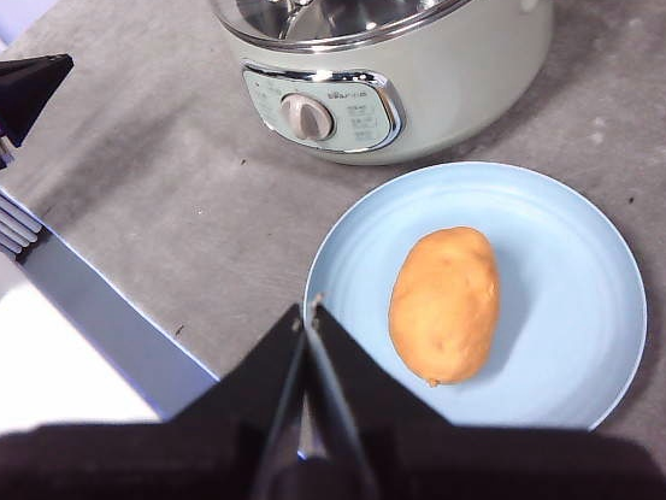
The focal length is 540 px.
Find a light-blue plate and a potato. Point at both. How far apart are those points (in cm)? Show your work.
Light-blue plate: at (569, 341), depth ≈ 32.0 cm
Potato: at (443, 313), depth ≈ 29.6 cm
Gap in the image plane ≈ 8.1 cm
Depth gap = 32.0 - 29.6 = 2.4 cm
Distance = √(gap in the image plane² + depth gap²) = √(8.1² + 2.4²) = 8.4 cm
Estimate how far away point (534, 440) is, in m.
0.057
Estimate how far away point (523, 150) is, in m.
0.404
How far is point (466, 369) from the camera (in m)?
0.299
